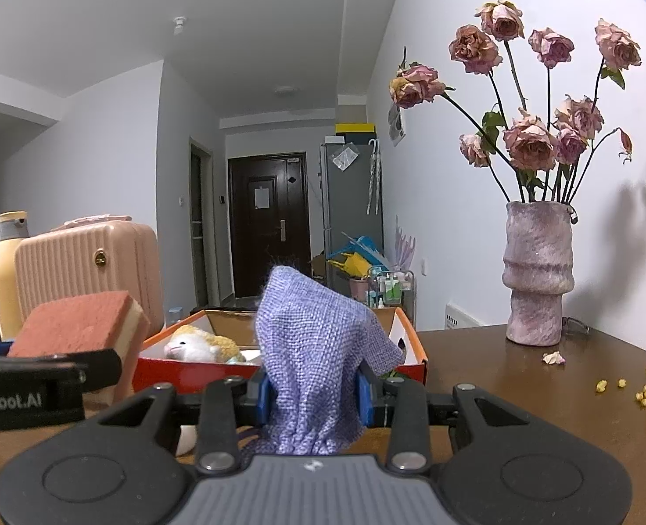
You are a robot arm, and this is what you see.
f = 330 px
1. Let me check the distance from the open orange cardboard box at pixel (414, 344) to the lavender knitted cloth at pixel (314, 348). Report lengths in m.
0.255
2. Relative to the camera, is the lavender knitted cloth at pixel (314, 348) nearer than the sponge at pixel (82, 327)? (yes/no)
yes
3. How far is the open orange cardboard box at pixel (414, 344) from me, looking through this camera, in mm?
340
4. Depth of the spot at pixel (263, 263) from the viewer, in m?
4.887
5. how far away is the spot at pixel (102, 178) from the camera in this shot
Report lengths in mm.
2487
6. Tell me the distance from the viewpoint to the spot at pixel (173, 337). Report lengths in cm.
37.0
